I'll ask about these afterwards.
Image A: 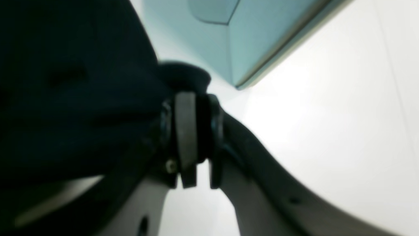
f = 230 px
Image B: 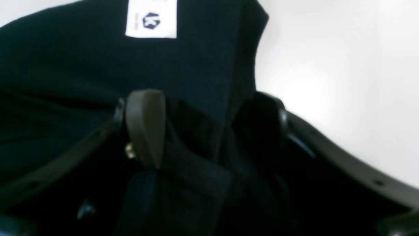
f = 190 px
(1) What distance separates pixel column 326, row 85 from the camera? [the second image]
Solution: 4.4 inches.
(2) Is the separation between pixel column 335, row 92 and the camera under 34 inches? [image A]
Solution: Yes.
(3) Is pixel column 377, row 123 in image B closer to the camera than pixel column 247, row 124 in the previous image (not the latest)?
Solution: Yes.
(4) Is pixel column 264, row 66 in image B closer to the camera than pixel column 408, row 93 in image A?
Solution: Yes.
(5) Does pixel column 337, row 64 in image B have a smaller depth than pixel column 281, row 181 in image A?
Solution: No.
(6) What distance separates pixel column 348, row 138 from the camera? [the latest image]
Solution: 4.2 inches.
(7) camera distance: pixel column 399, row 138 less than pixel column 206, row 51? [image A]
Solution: No.
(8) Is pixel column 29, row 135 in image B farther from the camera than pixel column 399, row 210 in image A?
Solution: No.
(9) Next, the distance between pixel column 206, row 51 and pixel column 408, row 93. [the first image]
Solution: 14.4 inches.
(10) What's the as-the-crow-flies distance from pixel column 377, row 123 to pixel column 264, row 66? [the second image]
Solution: 2.8 inches.
